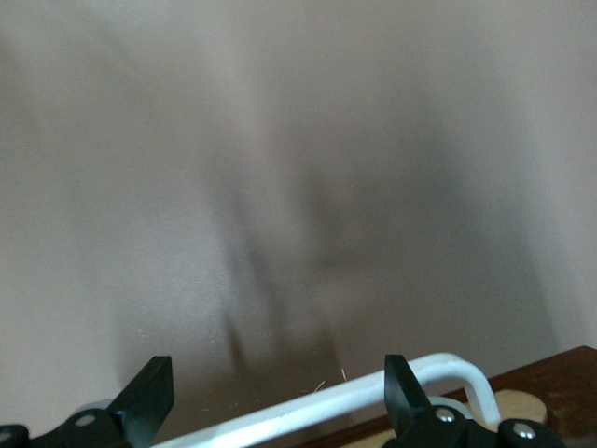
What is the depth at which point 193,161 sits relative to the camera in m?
0.289

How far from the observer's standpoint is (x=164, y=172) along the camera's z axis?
28.7 cm

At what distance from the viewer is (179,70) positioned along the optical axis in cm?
28.8

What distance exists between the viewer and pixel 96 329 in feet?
0.928

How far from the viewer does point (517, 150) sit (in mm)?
310

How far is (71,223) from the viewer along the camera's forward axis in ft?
0.923

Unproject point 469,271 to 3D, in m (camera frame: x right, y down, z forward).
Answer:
(0.143, 0.037, 0.306)

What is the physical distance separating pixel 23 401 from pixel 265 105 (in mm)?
300

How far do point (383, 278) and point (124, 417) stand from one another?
0.741ft

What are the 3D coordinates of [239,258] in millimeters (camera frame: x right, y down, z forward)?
(-50, 24, 292)

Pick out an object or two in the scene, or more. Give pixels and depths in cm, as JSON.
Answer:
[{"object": "handle", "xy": [308, 403], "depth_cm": 15.0}]

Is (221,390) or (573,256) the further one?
(573,256)

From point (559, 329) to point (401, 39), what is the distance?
0.931ft

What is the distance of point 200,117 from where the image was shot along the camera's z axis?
289 millimetres

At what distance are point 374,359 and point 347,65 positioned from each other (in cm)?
24.6

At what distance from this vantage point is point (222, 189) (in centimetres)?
29.1

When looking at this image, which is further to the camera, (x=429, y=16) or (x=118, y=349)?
(x=429, y=16)
